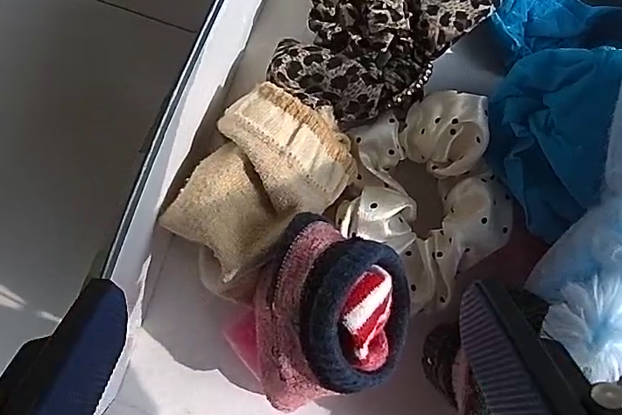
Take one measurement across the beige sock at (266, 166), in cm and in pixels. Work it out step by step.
Actual size ≈ 6.7 cm
Edge pixels: (184, 237), (327, 115)
Size in pixels = √((327 − 184)² + (237 − 115)²) = 188 px
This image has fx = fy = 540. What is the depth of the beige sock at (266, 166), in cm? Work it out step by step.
Depth = focal length × actual size / size in pixels = 540 × 6.7 / 188 = 19.2 cm
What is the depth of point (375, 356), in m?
0.164
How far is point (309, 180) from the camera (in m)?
0.194
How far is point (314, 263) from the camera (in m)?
0.161
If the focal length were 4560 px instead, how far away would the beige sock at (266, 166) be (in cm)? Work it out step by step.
Depth = focal length × actual size / size in pixels = 4560 × 6.7 / 188 = 162.5 cm
